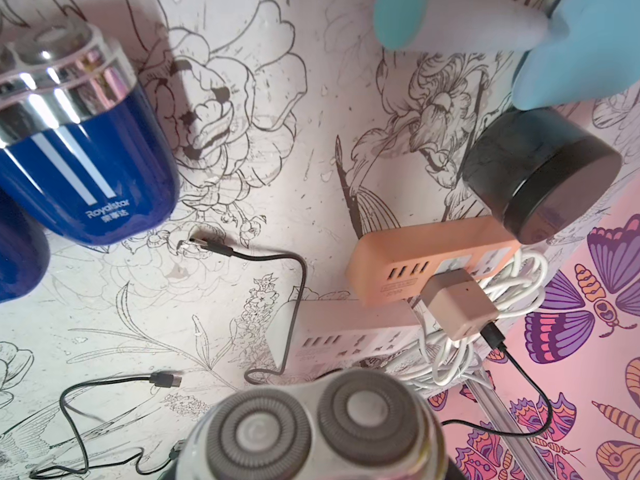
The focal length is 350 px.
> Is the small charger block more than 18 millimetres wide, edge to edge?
Yes
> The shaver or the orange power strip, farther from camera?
orange power strip
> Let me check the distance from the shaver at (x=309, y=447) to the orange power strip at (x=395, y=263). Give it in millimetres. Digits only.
195
